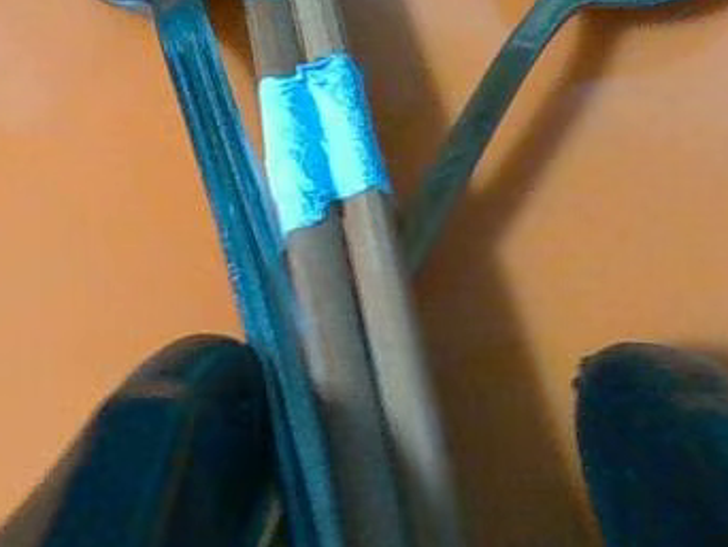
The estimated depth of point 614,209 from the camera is 4.3 inches.
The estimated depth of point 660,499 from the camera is 3.1 inches.
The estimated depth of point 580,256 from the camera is 4.2 inches.
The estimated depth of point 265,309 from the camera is 3.9 inches.
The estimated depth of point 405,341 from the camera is 3.6 inches.
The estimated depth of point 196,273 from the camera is 4.5 inches.
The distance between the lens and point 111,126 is 4.9 inches.
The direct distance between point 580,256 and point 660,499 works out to 1.4 inches.
